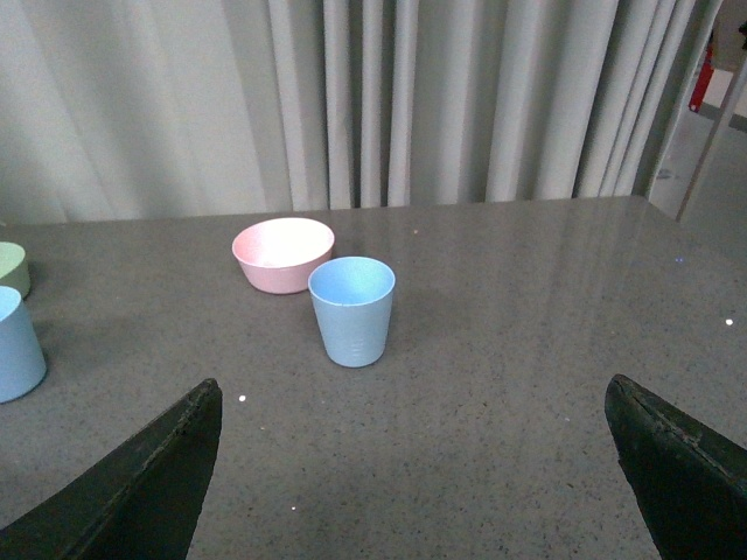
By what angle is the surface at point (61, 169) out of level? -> 88°
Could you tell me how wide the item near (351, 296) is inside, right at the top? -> 3 in
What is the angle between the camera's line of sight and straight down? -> 57°
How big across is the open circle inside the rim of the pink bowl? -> 4 in
